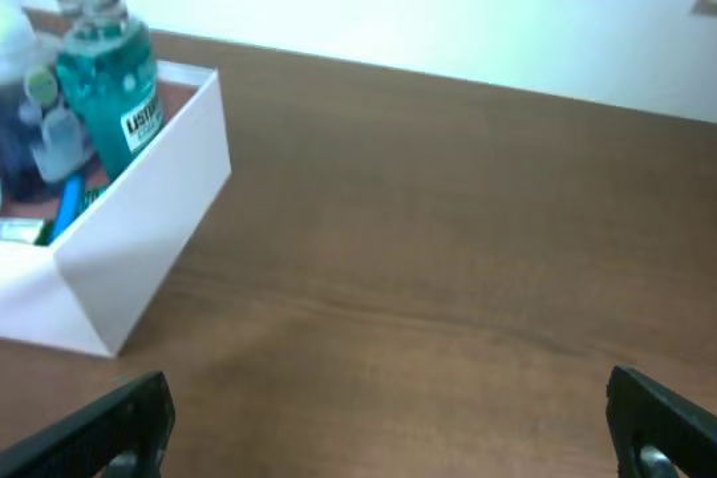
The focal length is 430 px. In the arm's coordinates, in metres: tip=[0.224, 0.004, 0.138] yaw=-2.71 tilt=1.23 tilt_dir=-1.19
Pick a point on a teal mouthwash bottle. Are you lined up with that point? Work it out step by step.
Teal mouthwash bottle: pixel (106, 67)
Spot straight below the gripper: below the image
Gap right in the image ≈ -0.150 m
Gap up in the image ≈ 0.193 m
Image right, in the arm's axes = (cos(yaw), sin(yaw)) = (cos(-2.71), sin(-2.71)) = (-0.908, -0.418)
Image up, in the arm's axes = (-sin(yaw), cos(yaw)) = (0.418, -0.908)
Move = gap right · image right + gap up · image up = -0.150 · (-0.908, -0.418) + 0.193 · (0.418, -0.908) = (0.217, -0.113) m
Target = tip + move = (0.224, 0.004) + (0.217, -0.113) = (0.441, -0.109) m
Distance to move = √(0.217² + (-0.113)²) = 0.245 m
Lined up (within 0.02 m)? 0.245 ≥ 0.02, so no
